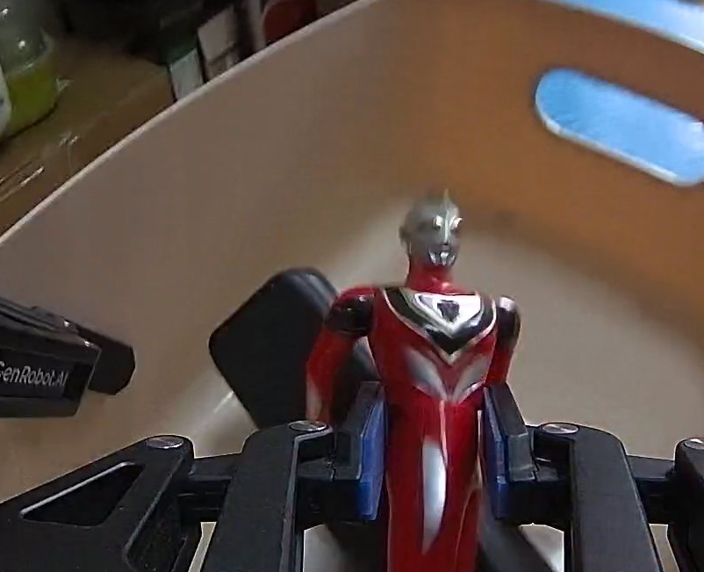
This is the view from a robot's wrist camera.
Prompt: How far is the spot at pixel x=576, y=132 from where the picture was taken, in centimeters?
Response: I'd estimate 36.4 cm.

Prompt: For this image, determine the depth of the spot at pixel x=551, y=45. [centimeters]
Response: The spot at pixel x=551, y=45 sits about 24.4 cm away.

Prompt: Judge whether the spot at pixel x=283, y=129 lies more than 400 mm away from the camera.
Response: no

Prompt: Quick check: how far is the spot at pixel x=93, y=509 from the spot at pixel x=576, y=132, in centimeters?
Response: roughly 34.9 cm

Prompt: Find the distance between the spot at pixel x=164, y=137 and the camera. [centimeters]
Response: 19.6 cm from the camera.

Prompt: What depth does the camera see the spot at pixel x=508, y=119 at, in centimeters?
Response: Close to 27.6 cm.

